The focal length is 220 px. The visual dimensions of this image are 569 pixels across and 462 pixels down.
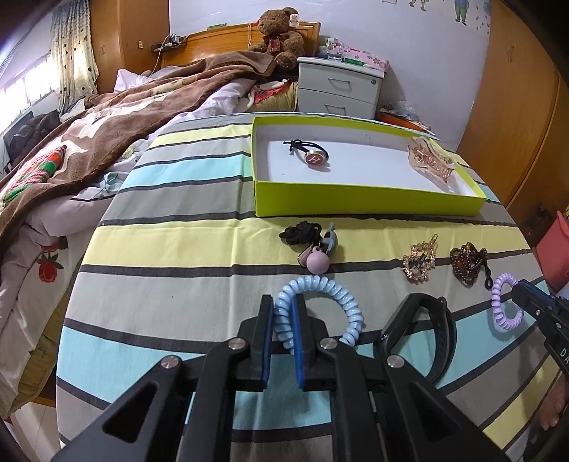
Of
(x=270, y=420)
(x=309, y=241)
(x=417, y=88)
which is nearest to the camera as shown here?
(x=270, y=420)

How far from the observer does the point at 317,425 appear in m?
0.085

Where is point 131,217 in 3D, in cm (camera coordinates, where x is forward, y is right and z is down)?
(17.1, -14.2, -2.6)

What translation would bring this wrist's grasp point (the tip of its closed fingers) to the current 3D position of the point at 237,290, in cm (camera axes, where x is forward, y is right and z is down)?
(0.4, -2.8, -0.6)

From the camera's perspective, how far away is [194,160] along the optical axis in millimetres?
229

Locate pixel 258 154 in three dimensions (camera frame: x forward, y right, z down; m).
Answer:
(0.231, -0.026, -0.101)

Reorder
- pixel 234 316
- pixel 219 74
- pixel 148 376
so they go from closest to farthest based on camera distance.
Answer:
pixel 148 376 → pixel 234 316 → pixel 219 74

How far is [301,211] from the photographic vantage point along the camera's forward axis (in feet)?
0.561

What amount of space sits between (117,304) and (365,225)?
0.204 meters

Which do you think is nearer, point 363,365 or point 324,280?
point 363,365

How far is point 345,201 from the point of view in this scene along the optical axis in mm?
165

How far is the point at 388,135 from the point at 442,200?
15.0cm

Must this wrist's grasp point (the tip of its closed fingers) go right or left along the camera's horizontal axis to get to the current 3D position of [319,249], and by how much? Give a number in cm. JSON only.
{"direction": "right", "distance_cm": 2.5}

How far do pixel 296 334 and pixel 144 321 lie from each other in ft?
0.324

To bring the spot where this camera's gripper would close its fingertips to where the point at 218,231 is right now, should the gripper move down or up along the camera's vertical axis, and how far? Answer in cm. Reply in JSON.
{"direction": "up", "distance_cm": 4.5}

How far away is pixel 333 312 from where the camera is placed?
0.128 meters

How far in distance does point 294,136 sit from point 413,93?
1301mm

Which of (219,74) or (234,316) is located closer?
(234,316)

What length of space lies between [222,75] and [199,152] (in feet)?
2.330

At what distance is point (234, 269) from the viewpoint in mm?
144

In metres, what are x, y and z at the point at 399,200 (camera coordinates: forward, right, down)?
(0.166, 0.102, -0.038)

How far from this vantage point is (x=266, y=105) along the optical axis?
777mm

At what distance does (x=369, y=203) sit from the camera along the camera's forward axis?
0.552 feet

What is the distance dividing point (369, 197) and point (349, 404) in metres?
0.150

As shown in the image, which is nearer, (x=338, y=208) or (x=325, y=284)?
(x=325, y=284)

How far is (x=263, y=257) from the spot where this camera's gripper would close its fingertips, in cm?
3.5

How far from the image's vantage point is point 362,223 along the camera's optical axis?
0.577 ft
